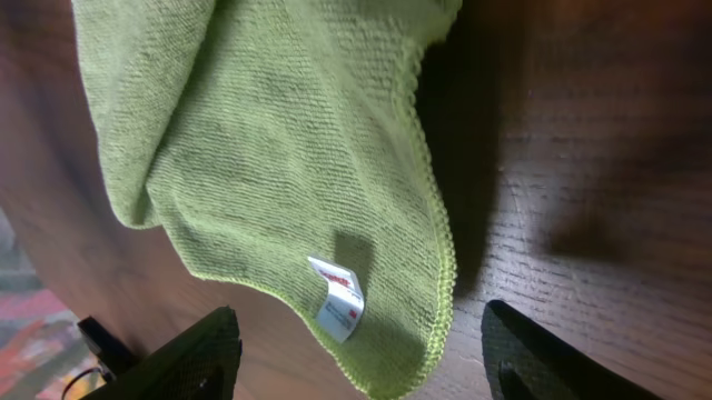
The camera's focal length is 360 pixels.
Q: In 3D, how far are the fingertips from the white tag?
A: approximately 5.2 cm
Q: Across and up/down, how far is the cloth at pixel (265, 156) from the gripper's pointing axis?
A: left: 3.6 cm and up: 2.5 cm
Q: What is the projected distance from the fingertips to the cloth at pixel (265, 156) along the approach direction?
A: approximately 7.1 cm
